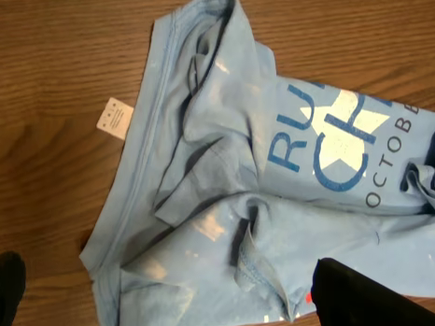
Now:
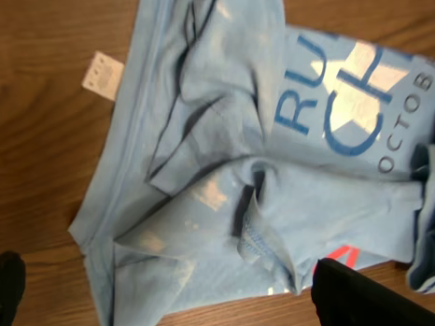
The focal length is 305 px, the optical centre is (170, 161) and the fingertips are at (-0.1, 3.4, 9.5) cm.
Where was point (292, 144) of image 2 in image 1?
[285, 180]
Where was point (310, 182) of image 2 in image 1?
[300, 216]
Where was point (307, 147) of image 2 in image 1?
[299, 183]
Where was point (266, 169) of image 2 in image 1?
[259, 205]
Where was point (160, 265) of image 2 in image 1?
[162, 292]
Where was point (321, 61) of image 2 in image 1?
[309, 106]
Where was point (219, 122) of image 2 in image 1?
[217, 162]
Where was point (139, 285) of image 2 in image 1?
[142, 310]
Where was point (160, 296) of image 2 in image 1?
[161, 321]
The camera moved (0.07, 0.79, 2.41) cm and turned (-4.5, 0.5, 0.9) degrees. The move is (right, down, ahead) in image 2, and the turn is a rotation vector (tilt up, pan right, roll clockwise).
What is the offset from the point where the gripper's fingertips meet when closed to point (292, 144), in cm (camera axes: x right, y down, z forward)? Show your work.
In image 1: (285, 180)
Lens distortion: small
With the camera's turn undone = (285, 180) rotated by (4.5, -0.5, -0.9) degrees = (282, 154)
Parallax in x = 282 - 292 = -10 px
Pixels from centre = 282 - 170 = 112 px
Depth = (focal length · move right - pixels from centre · move ahead) / parallax = (305 · 0.07 - 112 · 2.41) / (-10) = (21.35 - 269.92) / (-10) = -248.57 / (-10) = 24.9 cm
Right of the camera = (x - centre x) · depth / focal length = (292 - 170) · 24.9 / 305 = 10.0 cm
Down from the camera = (y - centre y) · depth / focal length = (144 - 161) · 24.9 / 305 = -1.4 cm
Offset = (right, down, depth) - fingertips = (10.0, -1.4, 24.9) - (-0.1, 3.4, 9.5) = (10.1, -4.8, 15.4) cm
If I closed now, would that point be between the fingertips? no
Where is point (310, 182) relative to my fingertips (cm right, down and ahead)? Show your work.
In image 1: (300, 216)
Lens distortion: small
With the camera's turn undone = (300, 216) rotated by (4.5, -0.5, -0.9) degrees = (296, 189)
Parallax in x = 296 - 310 = -14 px
Pixels from centre = 296 - 170 = 126 px
Depth = (focal length · move right - pixels from centre · move ahead) / parallax = (305 · 0.07 - 126 · 2.41) / (-14) = (21.35 - 303.66) / (-14) = -282.31 / (-14) = 20.2 cm
Right of the camera = (x - centre x) · depth / focal length = (310 - 170) · 20.2 / 305 = 9.3 cm
Down from the camera = (y - centre y) · depth / focal length = (182 - 161) · 20.2 / 305 = 1.4 cm
Offset = (right, down, depth) - fingertips = (9.3, 1.4, 20.2) - (-0.1, 3.4, 9.5) = (9.4, -2.0, 10.7) cm
If I closed now, would that point be between the fingertips? no
